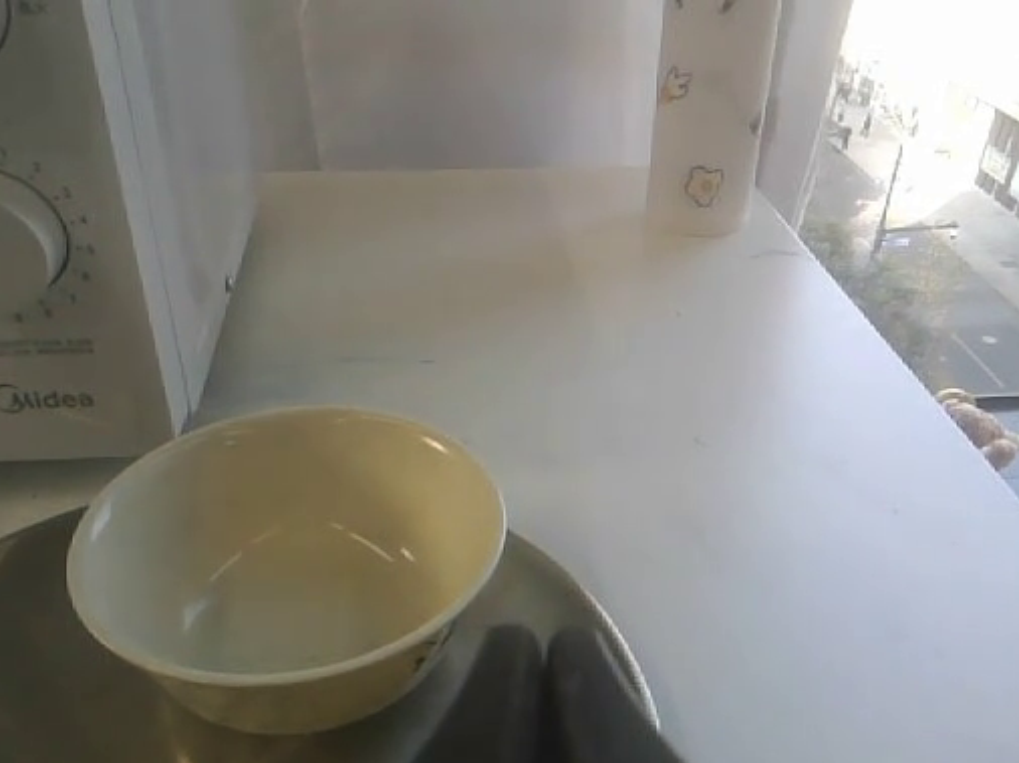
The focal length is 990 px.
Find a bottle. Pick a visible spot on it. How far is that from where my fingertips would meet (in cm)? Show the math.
Where the fingertips would meet: pixel (525, 706), depth ≈ 12.0 cm
Bottle: pixel (717, 41), depth ≈ 56.1 cm
Ahead = object depth − fingertip depth = 56.1 − 12.0 = 44.1 cm
Right of the fingertips ≈ 10.6 cm
Down from the fingertips ≈ -25.7 cm
Total distance = √(ahead² + right² + down²) = √(44.1² + 10.6² + (-25.7)²) = 52.1 cm
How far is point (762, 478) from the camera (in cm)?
42.6
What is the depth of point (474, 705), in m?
0.094
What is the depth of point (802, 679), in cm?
33.1
